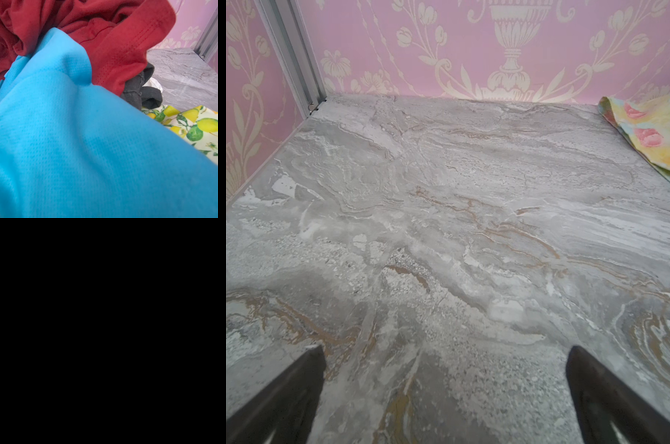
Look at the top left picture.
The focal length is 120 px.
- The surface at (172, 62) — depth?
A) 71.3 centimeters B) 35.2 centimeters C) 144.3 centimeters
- B)
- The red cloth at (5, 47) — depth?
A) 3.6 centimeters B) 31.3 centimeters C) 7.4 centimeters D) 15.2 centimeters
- D)
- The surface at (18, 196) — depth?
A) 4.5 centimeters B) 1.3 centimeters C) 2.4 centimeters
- A)
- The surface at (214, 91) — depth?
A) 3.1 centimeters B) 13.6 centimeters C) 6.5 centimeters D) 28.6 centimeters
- D)
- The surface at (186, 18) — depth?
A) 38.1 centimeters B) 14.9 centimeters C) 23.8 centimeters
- A)
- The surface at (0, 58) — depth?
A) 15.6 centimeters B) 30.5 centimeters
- A)
